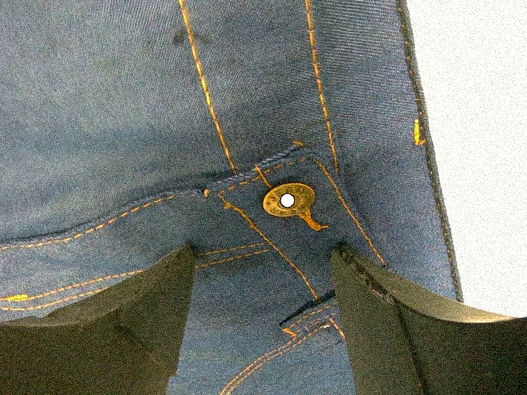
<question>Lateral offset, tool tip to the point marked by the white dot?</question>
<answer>Probably 1.0 centimeters to the right.</answer>
